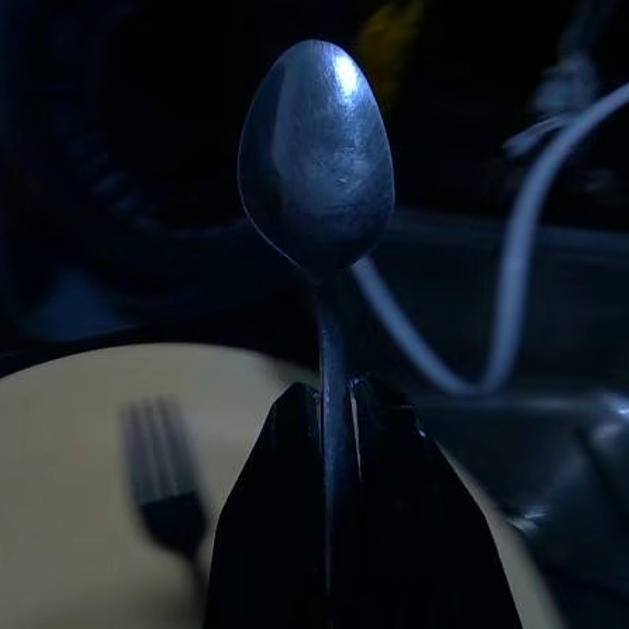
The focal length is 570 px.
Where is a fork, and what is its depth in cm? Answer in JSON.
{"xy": [165, 490], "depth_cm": 19.6}
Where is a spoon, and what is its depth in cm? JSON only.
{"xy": [314, 155], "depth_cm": 12.4}
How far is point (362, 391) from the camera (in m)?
0.097
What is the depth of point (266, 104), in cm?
12.9
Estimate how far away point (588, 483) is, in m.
0.583
